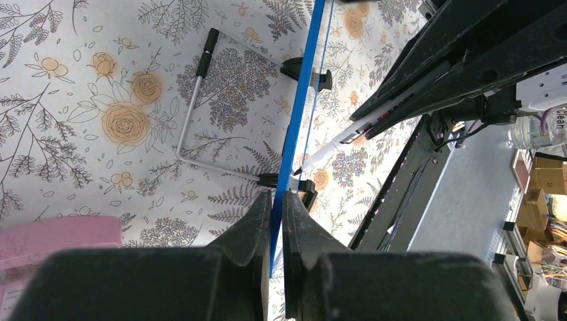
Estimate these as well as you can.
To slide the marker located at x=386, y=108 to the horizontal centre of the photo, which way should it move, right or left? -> left
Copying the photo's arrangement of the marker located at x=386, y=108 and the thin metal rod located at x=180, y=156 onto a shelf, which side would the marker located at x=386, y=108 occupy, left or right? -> right
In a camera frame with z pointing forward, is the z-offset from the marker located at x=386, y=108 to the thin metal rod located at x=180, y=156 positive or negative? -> positive
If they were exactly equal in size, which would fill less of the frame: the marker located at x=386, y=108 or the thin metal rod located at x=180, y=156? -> the thin metal rod
